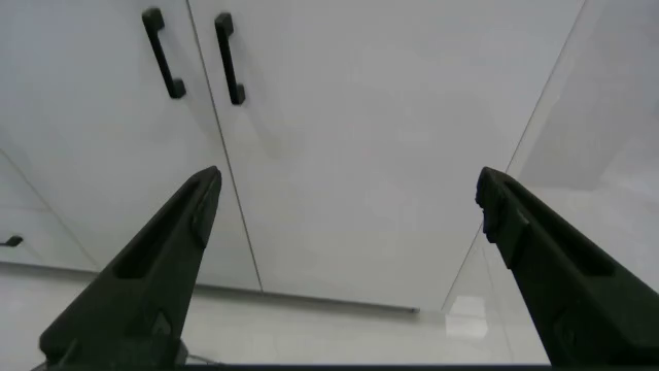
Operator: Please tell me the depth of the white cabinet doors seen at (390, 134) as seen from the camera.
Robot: 16.5 inches
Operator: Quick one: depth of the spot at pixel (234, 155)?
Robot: 19.2 inches
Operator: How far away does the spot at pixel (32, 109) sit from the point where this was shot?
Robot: 19.2 inches
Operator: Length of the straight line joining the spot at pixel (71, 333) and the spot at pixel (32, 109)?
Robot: 23.1 inches
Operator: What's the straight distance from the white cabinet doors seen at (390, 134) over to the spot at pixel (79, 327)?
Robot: 15.3 inches
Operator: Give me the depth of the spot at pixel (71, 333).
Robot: 2.5 inches
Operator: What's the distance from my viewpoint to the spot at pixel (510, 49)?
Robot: 12.9 inches
